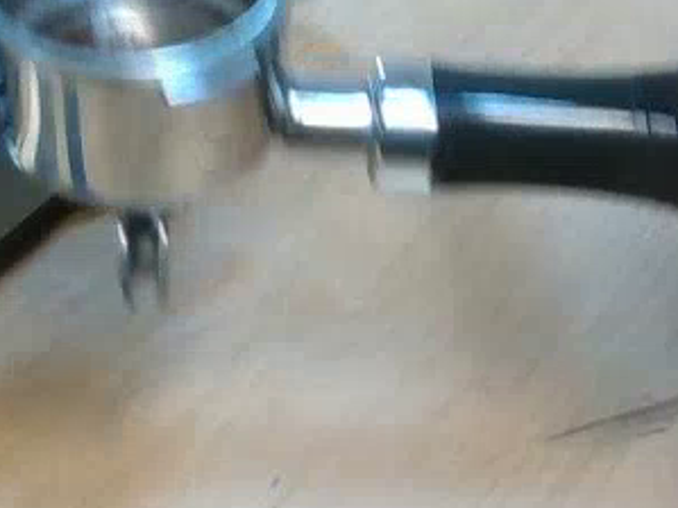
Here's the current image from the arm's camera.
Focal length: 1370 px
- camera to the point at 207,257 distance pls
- 43.9 cm
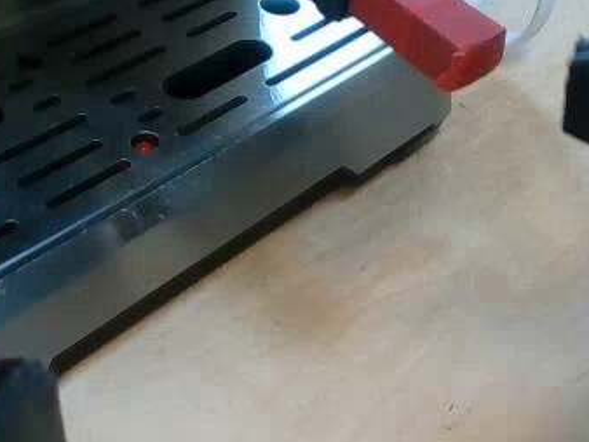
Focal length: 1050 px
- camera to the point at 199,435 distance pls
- 37.8 cm
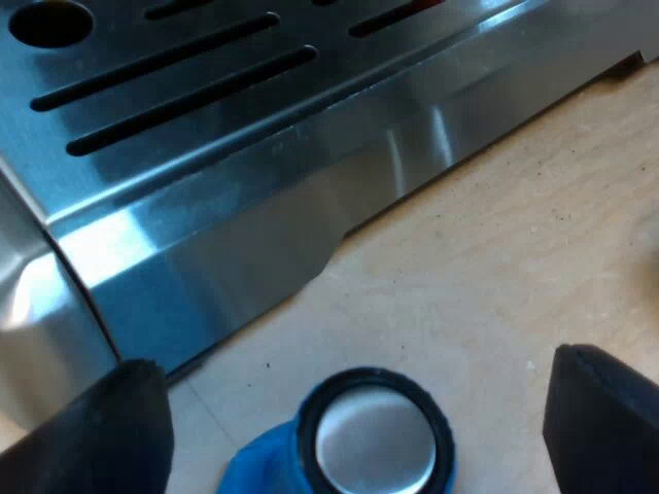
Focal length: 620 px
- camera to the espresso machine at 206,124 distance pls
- 14.2 cm
